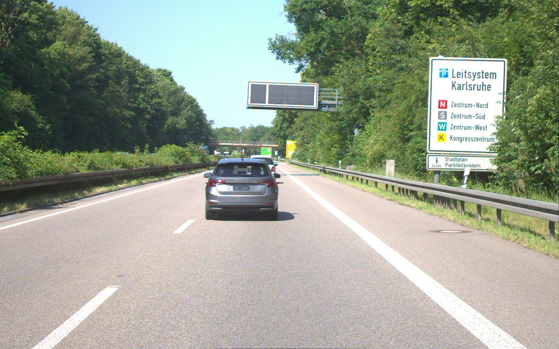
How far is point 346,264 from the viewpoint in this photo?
14.0 metres

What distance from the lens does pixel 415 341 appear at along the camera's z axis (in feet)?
26.9

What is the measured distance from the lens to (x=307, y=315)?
31.0ft

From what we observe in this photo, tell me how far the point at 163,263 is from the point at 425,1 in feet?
143

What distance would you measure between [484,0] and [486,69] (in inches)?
1047

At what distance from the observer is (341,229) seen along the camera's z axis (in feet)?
66.0

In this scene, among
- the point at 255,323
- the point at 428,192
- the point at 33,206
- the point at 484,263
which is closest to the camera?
the point at 255,323

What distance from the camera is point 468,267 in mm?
13803

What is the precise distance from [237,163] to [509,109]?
39.5ft

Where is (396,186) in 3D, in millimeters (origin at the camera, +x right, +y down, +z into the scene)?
(4910, 652, 41388)

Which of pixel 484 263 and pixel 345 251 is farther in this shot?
pixel 345 251

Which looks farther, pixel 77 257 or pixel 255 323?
pixel 77 257

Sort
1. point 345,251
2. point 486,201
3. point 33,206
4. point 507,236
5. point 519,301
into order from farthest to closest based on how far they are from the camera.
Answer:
point 33,206
point 486,201
point 507,236
point 345,251
point 519,301

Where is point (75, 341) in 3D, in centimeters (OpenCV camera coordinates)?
(-162, 136, 801)

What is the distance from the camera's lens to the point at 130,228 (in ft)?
65.5

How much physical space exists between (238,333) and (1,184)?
697 inches

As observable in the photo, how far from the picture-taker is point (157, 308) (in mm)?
9870

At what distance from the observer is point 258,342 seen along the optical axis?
8.11m

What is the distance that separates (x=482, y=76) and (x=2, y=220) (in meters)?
16.2

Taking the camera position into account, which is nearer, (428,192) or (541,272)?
(541,272)

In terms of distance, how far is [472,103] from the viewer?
31378 mm

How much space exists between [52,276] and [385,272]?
165 inches

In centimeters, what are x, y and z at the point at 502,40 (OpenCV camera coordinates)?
(763, -440, 3386)
